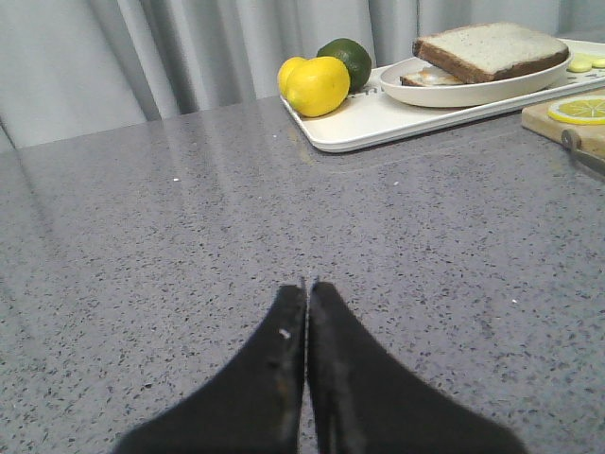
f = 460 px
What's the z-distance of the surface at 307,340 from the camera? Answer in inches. The depth is 4.1 in.
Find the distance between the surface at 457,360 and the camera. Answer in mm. Looks like 188 mm.
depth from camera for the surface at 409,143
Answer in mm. 414 mm, roughly.
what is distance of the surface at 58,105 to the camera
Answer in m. Close to 0.654 m.
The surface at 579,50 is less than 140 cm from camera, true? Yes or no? yes
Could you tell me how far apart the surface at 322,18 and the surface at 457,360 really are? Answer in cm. Approximately 60.0 cm.
